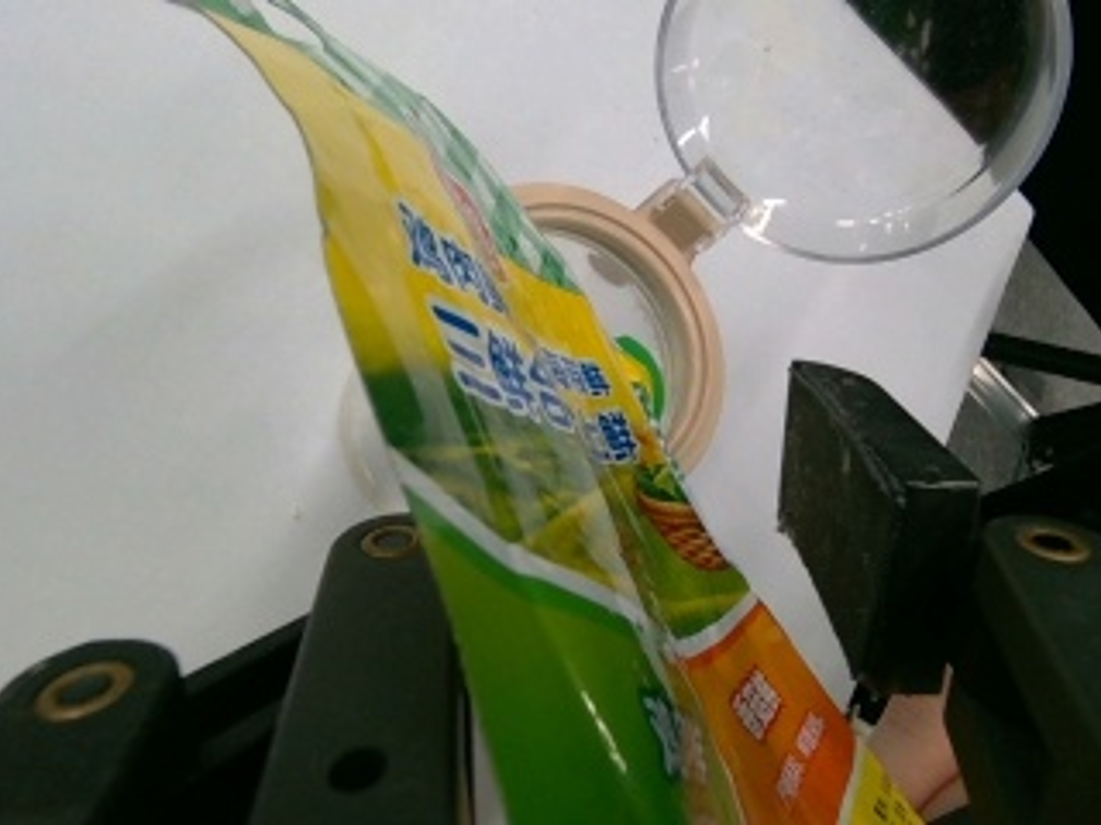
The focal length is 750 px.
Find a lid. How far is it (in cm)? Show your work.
Position in the image: (858, 118)
Edge pixels: (665, 132), (1051, 132)
Span in the image = 1051 - 665 = 386 px
Actual span ≈ 7.7 cm
Distance from the camera = focal length * actual span / span in the image = 750 * 7.7 / 386 = 15.0 cm
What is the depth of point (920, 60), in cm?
14.9
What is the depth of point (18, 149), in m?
0.21
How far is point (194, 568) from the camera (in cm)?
20.5
